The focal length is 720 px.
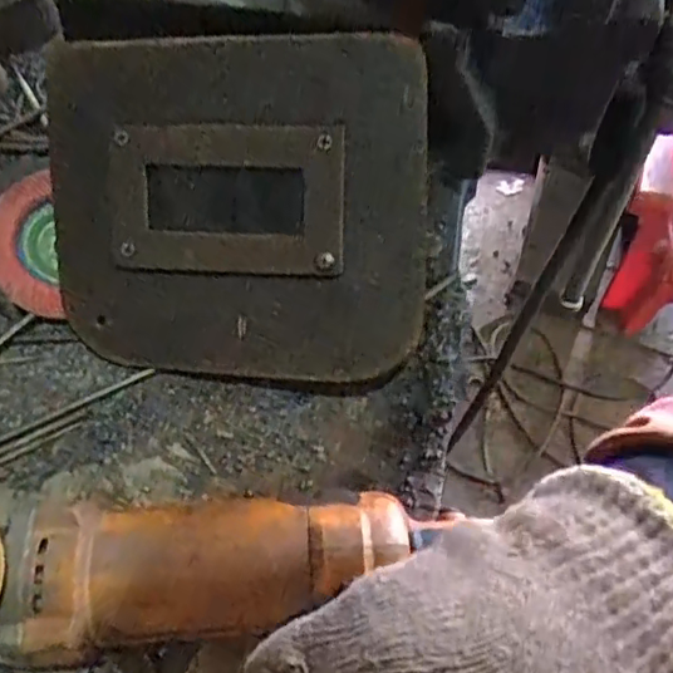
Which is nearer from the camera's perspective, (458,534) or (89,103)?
(458,534)

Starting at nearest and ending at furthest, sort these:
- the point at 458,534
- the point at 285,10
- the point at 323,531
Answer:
the point at 458,534 → the point at 323,531 → the point at 285,10

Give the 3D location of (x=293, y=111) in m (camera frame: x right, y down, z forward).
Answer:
(-0.024, -0.122, 0.389)

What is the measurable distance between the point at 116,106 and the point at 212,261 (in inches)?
3.96

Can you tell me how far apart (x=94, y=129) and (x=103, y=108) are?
0.043ft

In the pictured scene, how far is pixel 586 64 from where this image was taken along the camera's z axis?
382 millimetres

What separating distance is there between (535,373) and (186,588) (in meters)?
1.147

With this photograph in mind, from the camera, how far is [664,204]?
1.214m

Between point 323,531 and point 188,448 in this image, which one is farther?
point 188,448

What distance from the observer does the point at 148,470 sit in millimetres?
421

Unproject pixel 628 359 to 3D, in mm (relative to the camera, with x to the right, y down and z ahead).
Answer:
(593, 47, 1470)

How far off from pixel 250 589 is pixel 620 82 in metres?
0.333

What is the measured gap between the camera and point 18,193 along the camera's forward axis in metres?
0.447

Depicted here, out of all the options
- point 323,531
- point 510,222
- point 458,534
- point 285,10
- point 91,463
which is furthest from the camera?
point 510,222

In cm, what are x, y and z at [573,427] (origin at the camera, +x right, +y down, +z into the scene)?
(44.7, 17.2, 137.0)

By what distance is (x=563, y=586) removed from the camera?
7.95 inches

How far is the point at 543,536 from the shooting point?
21.9 centimetres

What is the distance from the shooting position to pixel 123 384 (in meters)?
0.441

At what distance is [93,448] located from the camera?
0.424m

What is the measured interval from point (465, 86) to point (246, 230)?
14.2 cm

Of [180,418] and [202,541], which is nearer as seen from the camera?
[202,541]

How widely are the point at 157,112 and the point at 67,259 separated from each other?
0.106m

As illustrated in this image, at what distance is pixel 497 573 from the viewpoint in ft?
0.687
